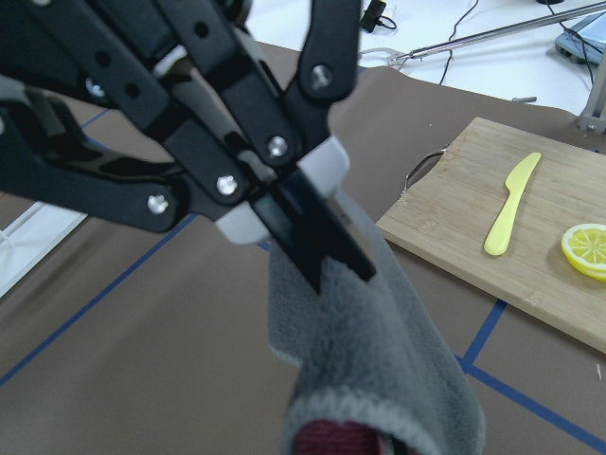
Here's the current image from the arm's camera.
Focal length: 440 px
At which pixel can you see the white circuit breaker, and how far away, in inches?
I don't see any white circuit breaker in this image.

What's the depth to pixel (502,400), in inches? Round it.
It's 15 inches away.

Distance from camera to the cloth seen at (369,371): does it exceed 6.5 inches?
Nope

